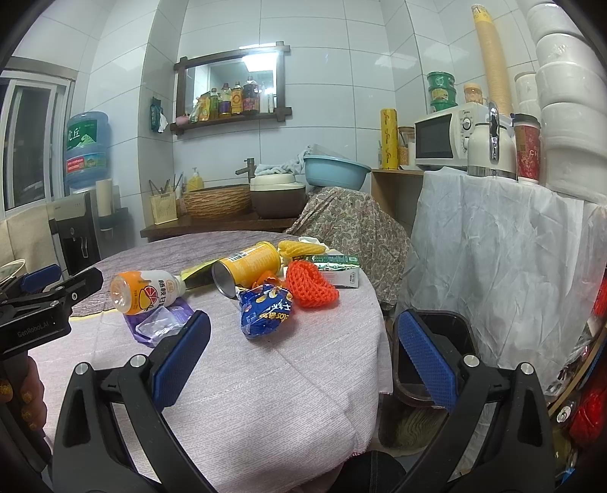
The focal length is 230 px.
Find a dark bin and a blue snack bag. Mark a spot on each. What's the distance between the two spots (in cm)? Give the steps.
Dark bin: at (459, 332), depth ≈ 49.3 cm
Blue snack bag: at (266, 307), depth ≈ 27.0 cm
Offset in the image plane ≈ 48.4 cm
Depth offset = 49.3 − 27.0 = 22.3 cm
Distance = √(offset in the image plane² + depth offset²) = √(48.4² + 22.3²) = 53.3 cm
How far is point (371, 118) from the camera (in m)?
1.292
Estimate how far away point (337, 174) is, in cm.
102.1
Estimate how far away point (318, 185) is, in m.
1.091
